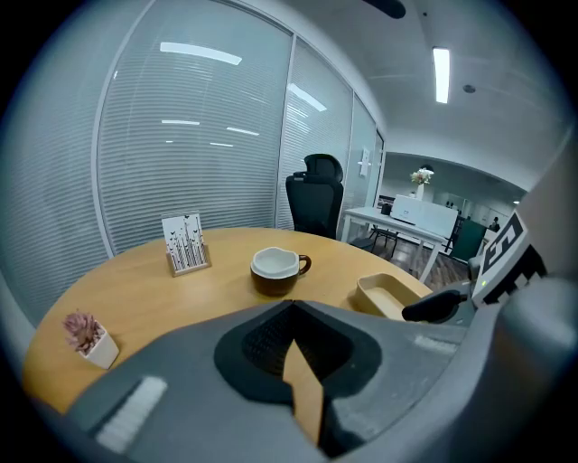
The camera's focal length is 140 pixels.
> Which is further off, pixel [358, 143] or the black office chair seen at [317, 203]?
Pixel [358, 143].
